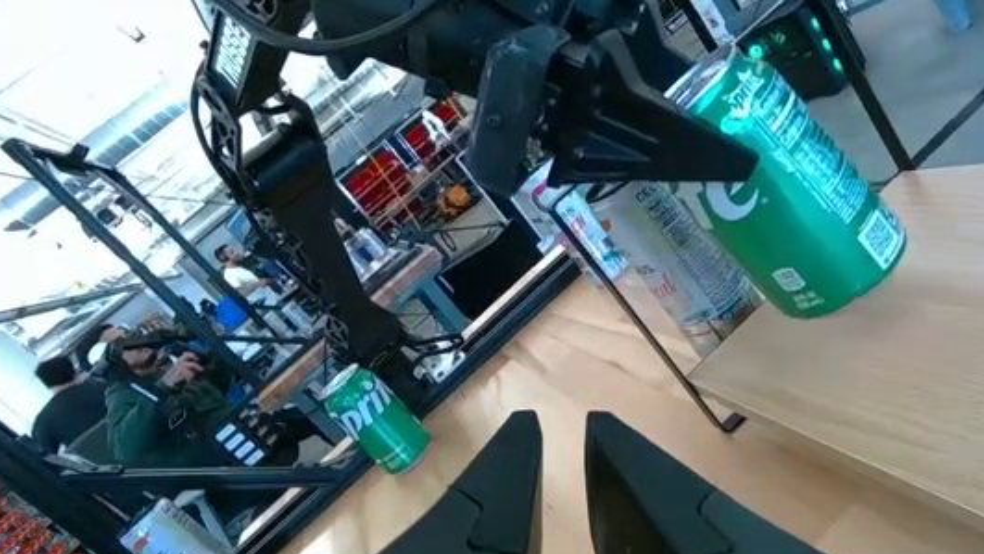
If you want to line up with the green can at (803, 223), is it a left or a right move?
right
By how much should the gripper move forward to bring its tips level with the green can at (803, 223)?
159 mm
